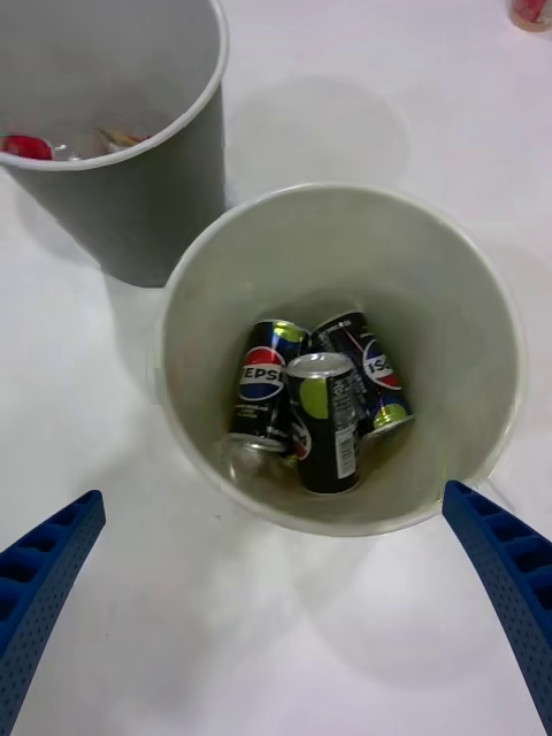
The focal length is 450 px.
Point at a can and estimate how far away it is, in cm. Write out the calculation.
Pixel: (324, 435)
Opposite edges: (292, 425), (355, 421)
Size in the image = √((355 − 292)² + (425 − 421)²) = 63 px
Actual size ≈ 4.7 cm
Depth = focal length × actual size / size in the image = 450 × 4.7 / 63 = 33.6 cm
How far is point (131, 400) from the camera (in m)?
0.476
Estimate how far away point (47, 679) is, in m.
0.399
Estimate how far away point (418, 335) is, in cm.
35.8
